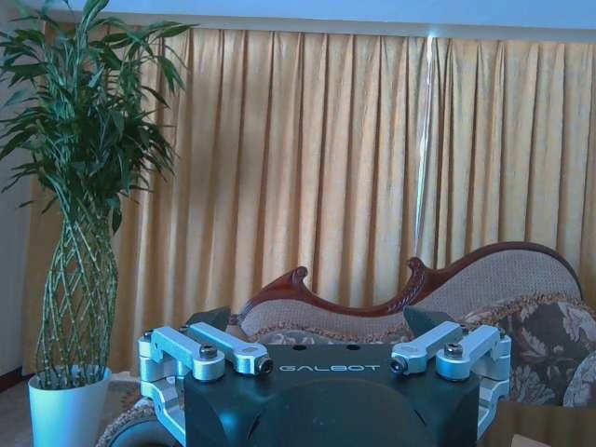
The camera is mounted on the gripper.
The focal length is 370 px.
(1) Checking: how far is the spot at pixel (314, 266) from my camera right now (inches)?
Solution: 92.7 in
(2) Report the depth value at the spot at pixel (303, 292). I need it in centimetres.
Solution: 181.4 cm
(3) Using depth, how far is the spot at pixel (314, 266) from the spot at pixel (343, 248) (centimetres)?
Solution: 21.9 cm
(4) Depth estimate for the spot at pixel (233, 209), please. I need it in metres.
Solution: 2.387 m
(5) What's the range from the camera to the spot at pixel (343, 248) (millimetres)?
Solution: 2340 mm
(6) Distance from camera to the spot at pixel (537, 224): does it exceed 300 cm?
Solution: no
